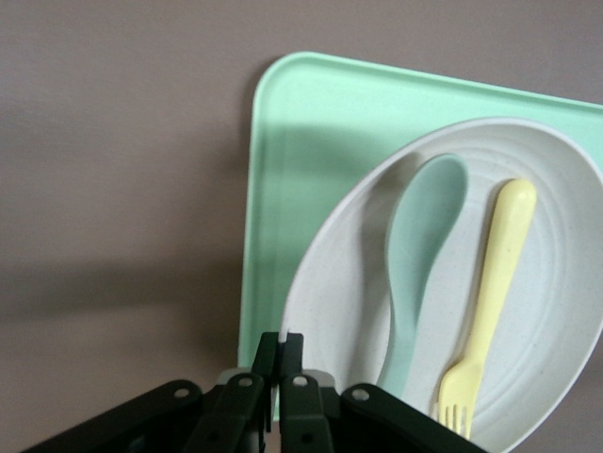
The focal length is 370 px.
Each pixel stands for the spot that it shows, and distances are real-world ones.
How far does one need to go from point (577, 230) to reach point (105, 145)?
265mm

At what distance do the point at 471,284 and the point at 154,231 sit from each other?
18.8cm

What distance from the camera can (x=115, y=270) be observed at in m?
0.226

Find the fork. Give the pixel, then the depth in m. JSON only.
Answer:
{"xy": [490, 283], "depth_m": 0.192}

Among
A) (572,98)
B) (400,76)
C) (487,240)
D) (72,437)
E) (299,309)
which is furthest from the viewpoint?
(572,98)

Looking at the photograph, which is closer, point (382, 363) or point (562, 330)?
point (382, 363)

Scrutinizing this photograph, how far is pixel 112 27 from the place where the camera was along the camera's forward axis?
192 mm

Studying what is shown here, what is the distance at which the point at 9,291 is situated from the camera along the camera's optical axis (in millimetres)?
210

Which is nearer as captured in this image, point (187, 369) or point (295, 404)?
point (295, 404)

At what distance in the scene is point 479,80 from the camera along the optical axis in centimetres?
27.5

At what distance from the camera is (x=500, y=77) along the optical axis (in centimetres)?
28.0

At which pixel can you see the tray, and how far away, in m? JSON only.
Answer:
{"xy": [301, 142], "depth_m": 0.237}

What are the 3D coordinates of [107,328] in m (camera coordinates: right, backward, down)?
(-0.127, -0.234, 0.063)

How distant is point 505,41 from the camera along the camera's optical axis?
10.74 inches

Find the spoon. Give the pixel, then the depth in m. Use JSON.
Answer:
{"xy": [419, 245], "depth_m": 0.159}

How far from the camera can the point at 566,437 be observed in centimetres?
43.8

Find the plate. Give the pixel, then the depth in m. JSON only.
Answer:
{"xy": [555, 311], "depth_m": 0.213}

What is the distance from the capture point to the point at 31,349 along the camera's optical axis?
222 millimetres

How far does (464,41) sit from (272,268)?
0.213m

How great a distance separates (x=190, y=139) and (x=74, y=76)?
0.216 ft

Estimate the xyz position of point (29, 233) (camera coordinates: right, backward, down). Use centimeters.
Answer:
(-15.6, -20.5, 0.2)
